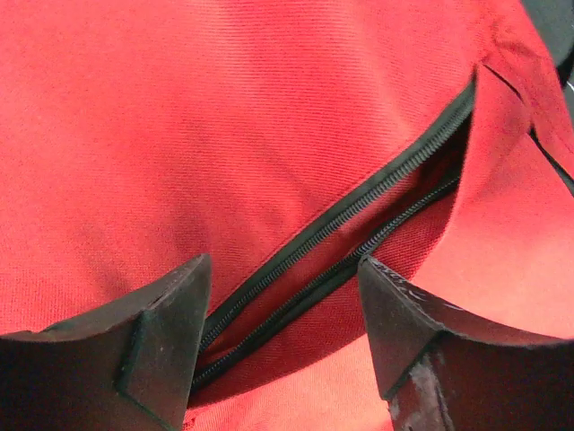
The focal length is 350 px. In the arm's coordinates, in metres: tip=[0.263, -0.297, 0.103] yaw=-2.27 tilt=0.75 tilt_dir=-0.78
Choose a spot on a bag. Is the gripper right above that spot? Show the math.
Bag: at (288, 139)
Spot straight below the gripper: (281, 255)
Offset right in the picture ≈ 0.002 m
Offset up in the picture ≈ 0.053 m
Picture right, in the arm's axes = (cos(yaw), sin(yaw)) = (cos(-2.27), sin(-2.27)) = (-0.644, -0.765)
Picture up, in the arm's axes = (-sin(yaw), cos(yaw)) = (0.765, -0.644)
Move = offset right × picture right + offset up × picture up = 0.002 × (-0.644, -0.765) + 0.053 × (0.765, -0.644) = (0.039, -0.036) m
Target = tip + move = (0.263, -0.297) + (0.039, -0.036) = (0.302, -0.333) m
Length of the move = √(0.039² + (-0.036)²) = 0.053 m
Lined up (within 0.02 m)? 0.053 ≥ 0.02, so no
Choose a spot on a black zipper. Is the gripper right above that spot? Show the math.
Black zipper: at (343, 269)
Spot straight below the gripper: (281, 255)
Offset right in the picture ≈ 0.031 m
Offset up in the picture ≈ -0.008 m
Picture right, in the arm's axes = (cos(yaw), sin(yaw)) = (cos(-2.27), sin(-2.27)) = (-0.644, -0.765)
Picture up, in the arm's axes = (-sin(yaw), cos(yaw)) = (0.765, -0.644)
Move = offset right × picture right + offset up × picture up = 0.031 × (-0.644, -0.765) + (-0.008) × (0.765, -0.644) = (-0.026, -0.019) m
Target = tip + move = (0.263, -0.297) + (-0.026, -0.019) = (0.237, -0.316) m
Length of the move = √((-0.026)² + (-0.019)²) = 0.032 m
Lined up (within 0.02 m)? 0.032 ≥ 0.02, so no
